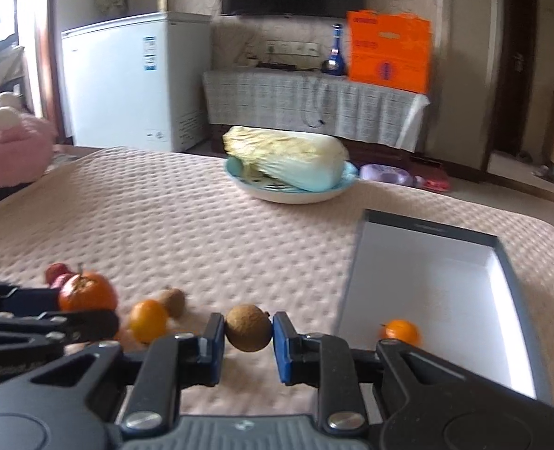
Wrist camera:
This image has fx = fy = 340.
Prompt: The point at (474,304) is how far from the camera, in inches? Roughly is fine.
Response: roughly 12 in

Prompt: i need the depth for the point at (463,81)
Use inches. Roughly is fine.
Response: roughly 69 in

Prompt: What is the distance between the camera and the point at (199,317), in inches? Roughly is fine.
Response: roughly 11 in

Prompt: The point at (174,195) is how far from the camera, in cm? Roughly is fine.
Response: roughly 50 cm

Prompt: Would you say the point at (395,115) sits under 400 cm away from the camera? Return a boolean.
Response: true

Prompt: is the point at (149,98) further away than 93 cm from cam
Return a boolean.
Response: true

